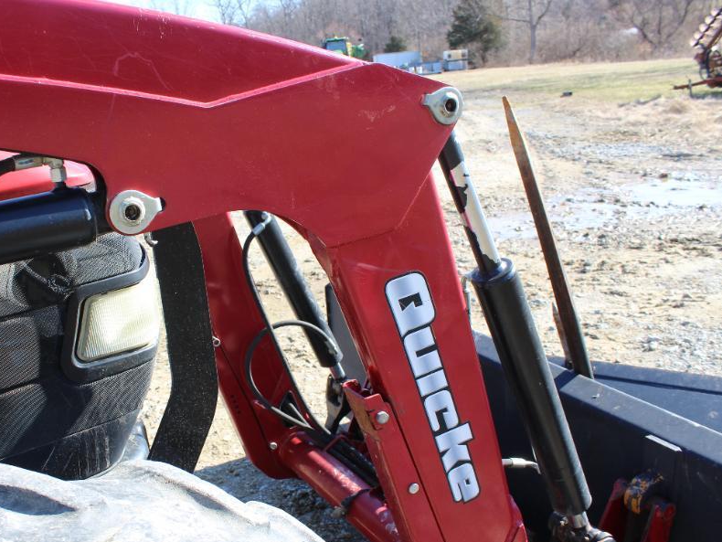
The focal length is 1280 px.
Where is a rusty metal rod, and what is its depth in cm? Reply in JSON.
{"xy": [550, 254], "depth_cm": 329.5}
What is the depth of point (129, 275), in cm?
290.4
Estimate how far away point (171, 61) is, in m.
2.422
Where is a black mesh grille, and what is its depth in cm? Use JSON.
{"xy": [23, 364], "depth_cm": 280.5}
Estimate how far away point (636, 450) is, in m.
3.335
